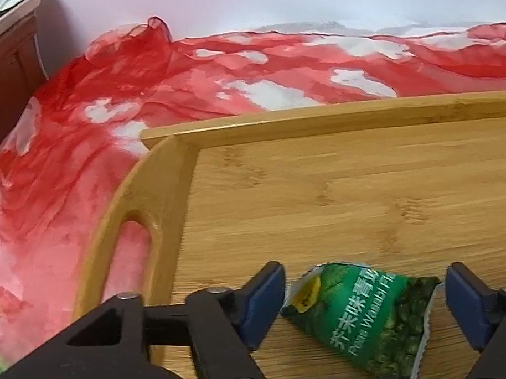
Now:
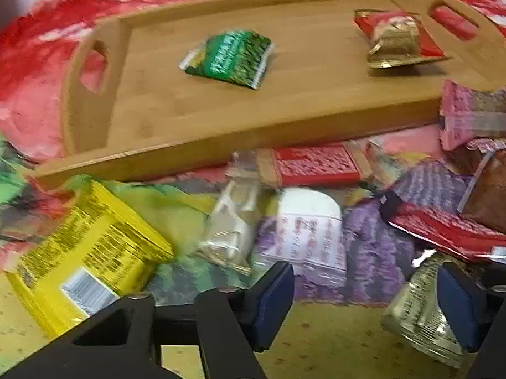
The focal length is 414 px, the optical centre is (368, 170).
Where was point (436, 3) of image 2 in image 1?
out of view
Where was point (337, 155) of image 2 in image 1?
out of view
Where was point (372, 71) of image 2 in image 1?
out of view
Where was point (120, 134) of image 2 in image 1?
out of view
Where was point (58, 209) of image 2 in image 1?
out of view
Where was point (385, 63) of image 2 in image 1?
out of view
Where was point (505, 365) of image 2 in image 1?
on the gripper
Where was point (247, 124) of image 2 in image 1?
out of view
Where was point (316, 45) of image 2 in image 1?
out of view
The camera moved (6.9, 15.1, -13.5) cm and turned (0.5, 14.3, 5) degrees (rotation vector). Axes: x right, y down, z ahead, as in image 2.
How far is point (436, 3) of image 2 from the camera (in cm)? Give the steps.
Match in image 1: out of view, so can't triangulate
Depth by eye ≈ 40.9 cm
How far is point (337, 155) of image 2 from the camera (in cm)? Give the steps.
Match in image 1: out of view, so can't triangulate
Depth by eye ≈ 24.4 cm
